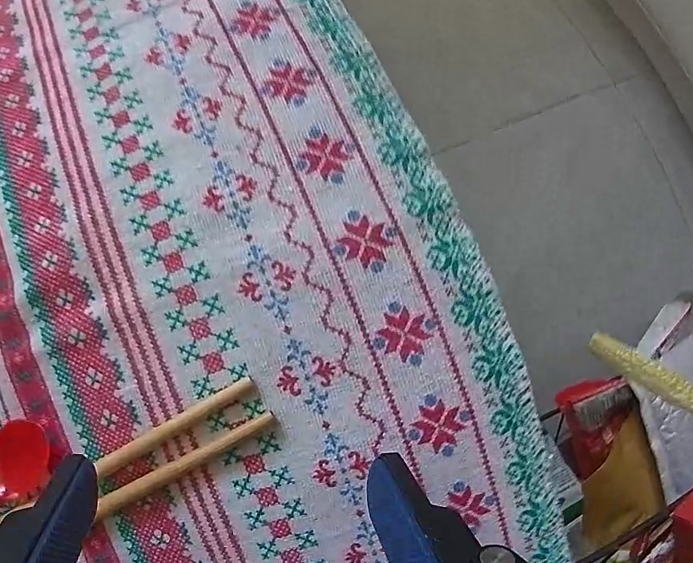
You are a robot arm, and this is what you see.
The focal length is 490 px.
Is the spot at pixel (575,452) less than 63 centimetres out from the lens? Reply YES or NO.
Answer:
YES
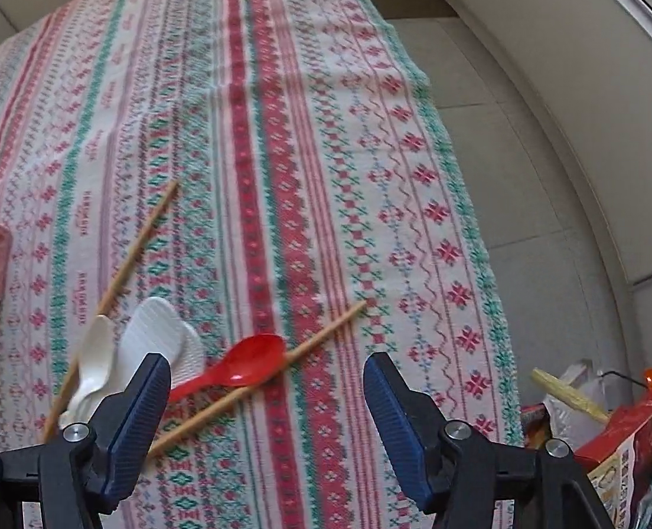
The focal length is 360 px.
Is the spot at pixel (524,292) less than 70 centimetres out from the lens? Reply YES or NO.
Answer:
YES
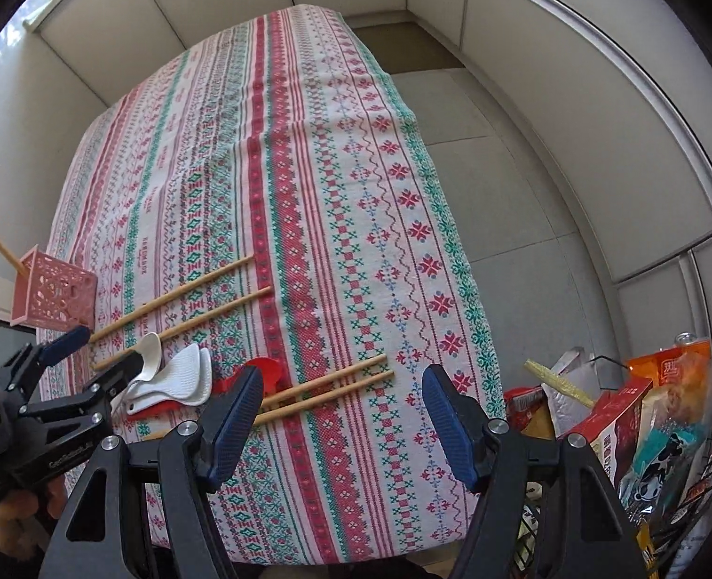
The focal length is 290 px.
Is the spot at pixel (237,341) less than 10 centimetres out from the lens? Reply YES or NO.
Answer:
NO
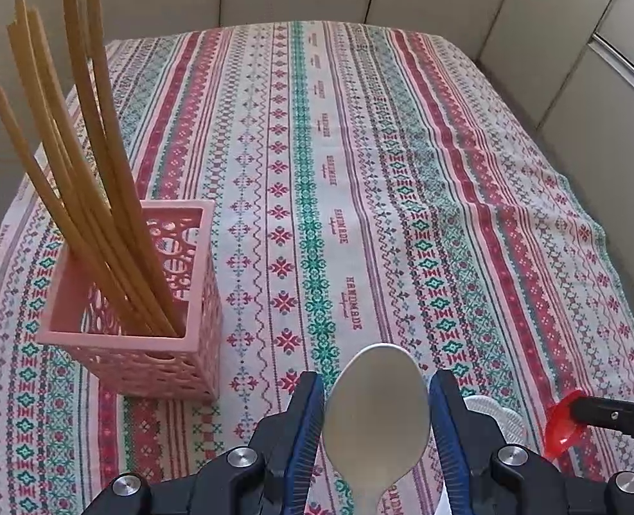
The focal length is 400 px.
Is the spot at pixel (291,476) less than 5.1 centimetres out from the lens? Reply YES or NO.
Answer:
NO
